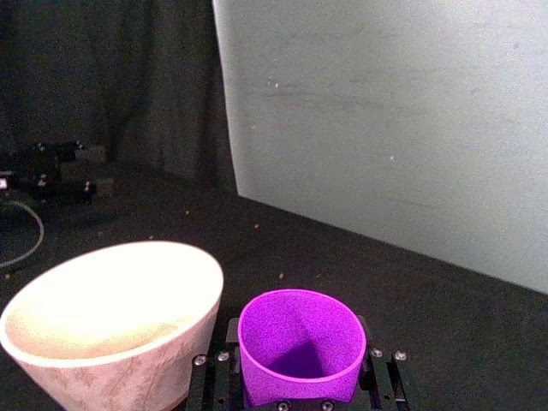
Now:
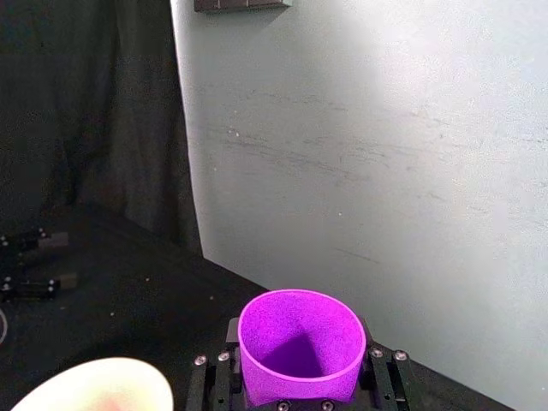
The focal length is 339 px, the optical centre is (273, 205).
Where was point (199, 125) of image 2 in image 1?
[236, 82]
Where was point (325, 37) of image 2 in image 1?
out of view
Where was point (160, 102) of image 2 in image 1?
[196, 57]
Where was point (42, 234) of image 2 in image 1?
[79, 145]
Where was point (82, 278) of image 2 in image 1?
[120, 213]
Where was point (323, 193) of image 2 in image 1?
[372, 135]
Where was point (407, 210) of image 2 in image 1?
[473, 141]
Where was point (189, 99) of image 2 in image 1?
[226, 56]
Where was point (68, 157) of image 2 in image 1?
[107, 113]
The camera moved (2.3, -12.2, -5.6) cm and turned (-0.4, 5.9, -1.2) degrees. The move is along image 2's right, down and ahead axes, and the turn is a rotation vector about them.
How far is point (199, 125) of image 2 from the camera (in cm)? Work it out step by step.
Same point in image 1: (236, 82)
Lens distortion: small
With the camera's turn undone = (236, 82) rotated by (0.4, -5.9, 1.2) degrees = (203, 76)
Parallax in y = 76 − 125 = -49 px
Pixels from centre = 76 − 205 = -129 px
Depth = (focal length × move down − pixels from centre × move ahead) / parallax = (339 × (-12.2) − (-129) × (-5.6)) / (-49) = (-4135.8 − 722.4) / (-49) = -4858.2 / (-49) = 99.1 cm
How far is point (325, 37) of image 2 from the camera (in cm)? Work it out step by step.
Same point in image 1: out of view, so can't triangulate
Estimated depth ≈ 69.6 cm
